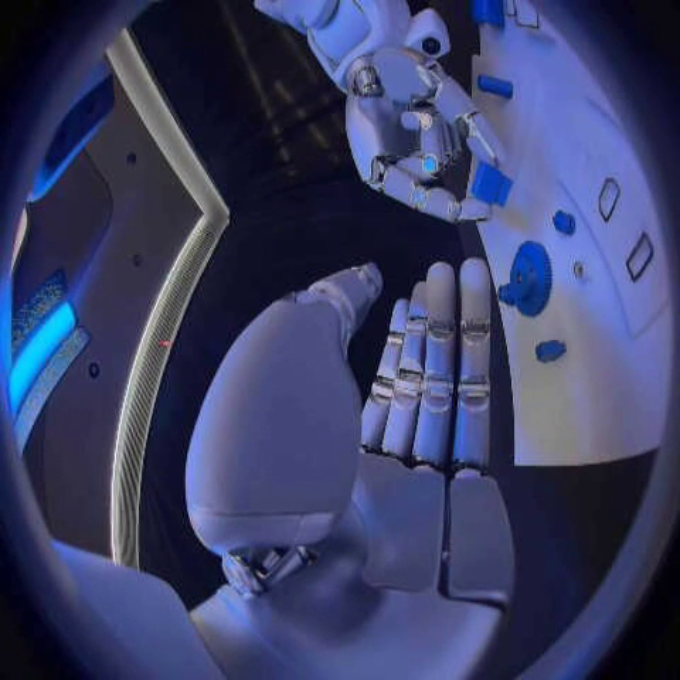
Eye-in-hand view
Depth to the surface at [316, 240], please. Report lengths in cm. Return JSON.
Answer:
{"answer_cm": 96.1}
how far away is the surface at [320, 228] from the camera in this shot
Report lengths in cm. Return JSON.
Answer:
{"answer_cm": 98.2}
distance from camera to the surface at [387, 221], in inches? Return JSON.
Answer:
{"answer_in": 33.4}
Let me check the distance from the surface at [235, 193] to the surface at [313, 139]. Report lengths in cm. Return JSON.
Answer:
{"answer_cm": 89.1}
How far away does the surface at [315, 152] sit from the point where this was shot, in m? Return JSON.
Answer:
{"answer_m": 1.064}
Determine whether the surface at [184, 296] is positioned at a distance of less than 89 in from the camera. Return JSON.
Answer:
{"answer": true}
